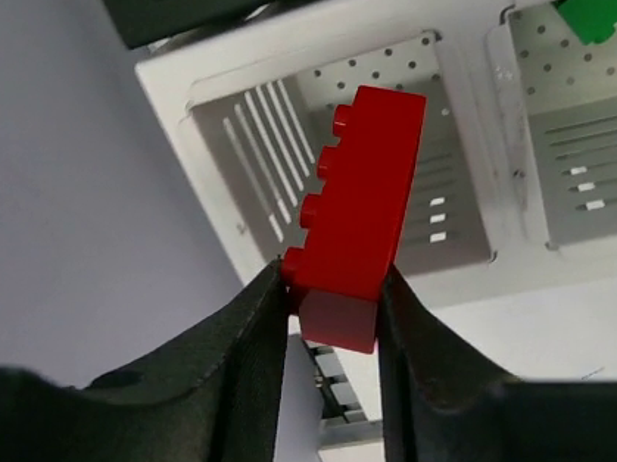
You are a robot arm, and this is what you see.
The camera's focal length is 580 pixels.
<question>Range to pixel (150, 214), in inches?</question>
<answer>12.3 inches</answer>
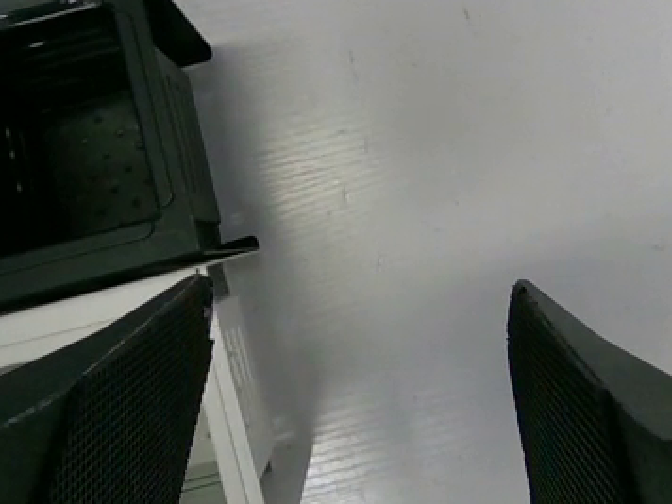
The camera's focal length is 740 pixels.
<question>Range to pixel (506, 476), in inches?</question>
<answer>14.9 inches</answer>
